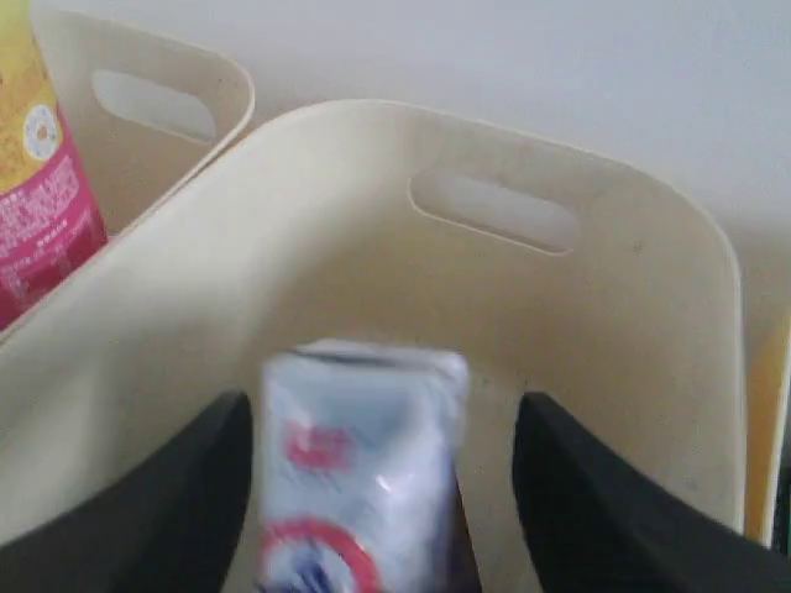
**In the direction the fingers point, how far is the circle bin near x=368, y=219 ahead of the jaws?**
18.4 cm

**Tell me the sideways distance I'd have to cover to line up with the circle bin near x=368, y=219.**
Left: 0.9 cm

